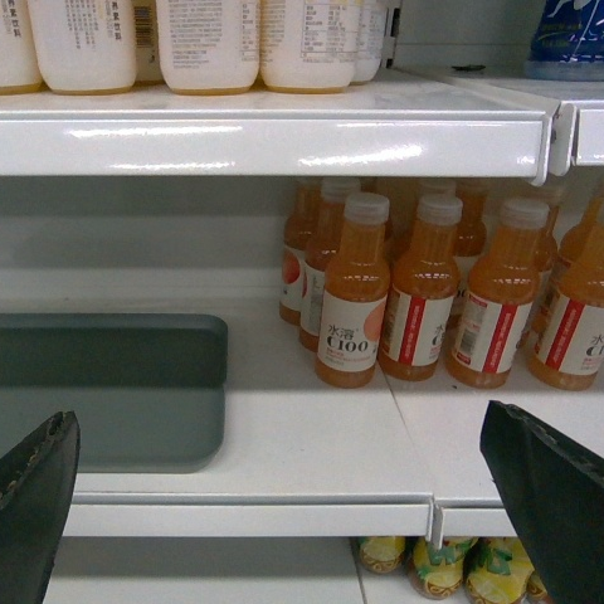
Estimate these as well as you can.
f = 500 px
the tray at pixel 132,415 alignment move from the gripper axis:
left 4.3 inches and down 10.1 inches
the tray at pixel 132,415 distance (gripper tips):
15.7 inches
